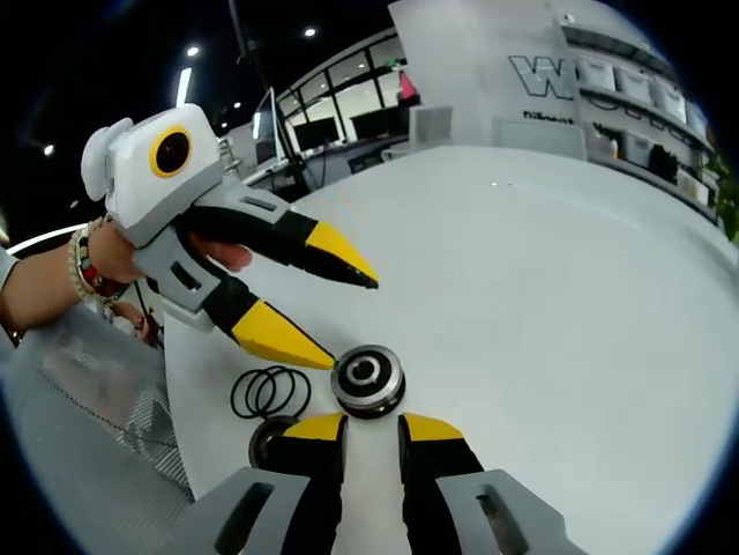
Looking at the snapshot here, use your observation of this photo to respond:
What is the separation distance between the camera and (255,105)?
11.265 feet

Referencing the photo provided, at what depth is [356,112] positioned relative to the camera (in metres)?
3.077

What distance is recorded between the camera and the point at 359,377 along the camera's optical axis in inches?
5.09

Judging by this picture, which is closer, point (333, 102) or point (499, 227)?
point (499, 227)

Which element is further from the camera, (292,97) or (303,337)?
(292,97)

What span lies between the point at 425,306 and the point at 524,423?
0.114 meters

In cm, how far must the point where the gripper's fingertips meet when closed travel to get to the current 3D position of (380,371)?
2.0

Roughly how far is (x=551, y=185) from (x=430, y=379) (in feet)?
1.544

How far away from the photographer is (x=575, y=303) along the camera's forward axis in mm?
146

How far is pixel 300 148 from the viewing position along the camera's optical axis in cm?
224.4

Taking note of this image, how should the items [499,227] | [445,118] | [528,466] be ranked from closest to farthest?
[528,466] < [499,227] < [445,118]

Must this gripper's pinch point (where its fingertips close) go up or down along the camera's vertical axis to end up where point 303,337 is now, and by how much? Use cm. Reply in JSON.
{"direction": "up", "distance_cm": 4.2}

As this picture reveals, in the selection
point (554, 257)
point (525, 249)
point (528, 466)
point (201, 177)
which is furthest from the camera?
point (525, 249)

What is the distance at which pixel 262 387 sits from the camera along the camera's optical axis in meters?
0.159

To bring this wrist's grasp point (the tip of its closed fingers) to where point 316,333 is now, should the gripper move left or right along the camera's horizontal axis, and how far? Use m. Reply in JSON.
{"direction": "left", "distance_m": 0.049}

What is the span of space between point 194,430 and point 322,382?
122 mm

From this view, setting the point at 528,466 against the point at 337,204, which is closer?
the point at 528,466

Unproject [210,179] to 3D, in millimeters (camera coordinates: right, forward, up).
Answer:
(-102, 116, 73)

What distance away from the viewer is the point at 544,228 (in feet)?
0.783

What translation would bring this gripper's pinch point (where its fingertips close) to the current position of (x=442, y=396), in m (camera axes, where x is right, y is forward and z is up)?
(0.036, 0.003, 0.003)

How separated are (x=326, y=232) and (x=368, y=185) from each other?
46.8 centimetres

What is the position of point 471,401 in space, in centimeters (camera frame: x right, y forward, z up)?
(5.6, 12.0, -6.0)

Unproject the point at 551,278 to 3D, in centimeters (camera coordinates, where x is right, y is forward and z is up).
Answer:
(15.9, 17.5, 1.5)

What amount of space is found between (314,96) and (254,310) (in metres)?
4.770

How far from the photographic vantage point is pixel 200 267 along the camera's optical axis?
4.02 inches

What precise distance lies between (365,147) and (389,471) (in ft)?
7.512

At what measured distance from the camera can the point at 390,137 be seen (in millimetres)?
2026
